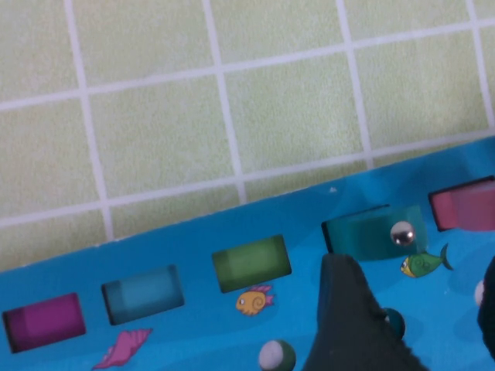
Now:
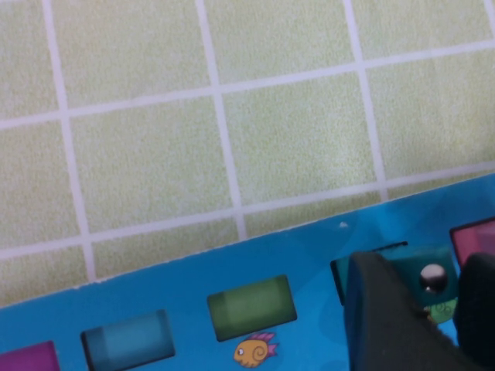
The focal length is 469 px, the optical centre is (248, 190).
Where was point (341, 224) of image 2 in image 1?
[331, 189]
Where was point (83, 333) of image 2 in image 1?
[103, 286]
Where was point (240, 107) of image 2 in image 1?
[241, 85]
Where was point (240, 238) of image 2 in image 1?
[240, 202]
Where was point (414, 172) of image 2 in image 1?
[397, 143]
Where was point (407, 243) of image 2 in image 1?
[389, 205]
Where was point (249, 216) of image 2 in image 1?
[249, 183]
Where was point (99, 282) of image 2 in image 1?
[116, 241]
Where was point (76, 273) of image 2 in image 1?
[97, 233]
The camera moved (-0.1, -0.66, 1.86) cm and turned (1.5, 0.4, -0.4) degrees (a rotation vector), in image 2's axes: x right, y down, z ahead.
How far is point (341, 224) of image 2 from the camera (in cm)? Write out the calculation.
Same point in image 1: (331, 189)
Lens distortion: small
With the camera's turn undone = (331, 189) rotated by (-1.5, -0.4, 0.4) degrees = (328, 202)
Disparity in y = 202 - 224 = -22 px
Pixels from centre = 202 - 190 = 12 px
Depth = (focal length * move down - pixels from centre * move ahead) / disparity = (469 * (-0.66) - 12 * 1.86) / (-22) = (-309.54 - 22.32) / (-22) = -331.86 / (-22) = 15.1 cm
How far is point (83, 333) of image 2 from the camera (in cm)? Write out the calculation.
Same point in image 1: (103, 286)
Lens distortion: small
With the camera's turn undone = (103, 286) rotated by (-1.5, -0.4, 0.4) degrees = (98, 298)
Disparity in y = 298 - 333 = -35 px
Pixels from centre = 298 - 190 = 108 px
Depth = (focal length * move down - pixels from centre * move ahead) / disparity = (469 * (-0.66) - 108 * 1.86) / (-35) = (-309.54 - 200.88) / (-35) = -510.42 / (-35) = 14.6 cm
